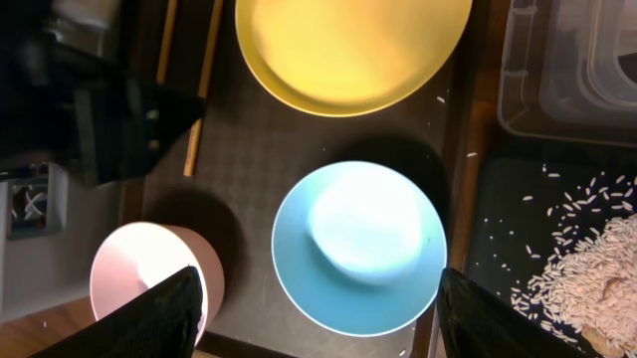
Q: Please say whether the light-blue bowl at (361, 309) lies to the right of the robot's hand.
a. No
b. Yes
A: b
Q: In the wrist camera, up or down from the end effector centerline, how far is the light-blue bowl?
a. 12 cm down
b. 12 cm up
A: a
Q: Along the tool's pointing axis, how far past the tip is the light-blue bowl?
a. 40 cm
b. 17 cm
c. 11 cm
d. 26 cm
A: c
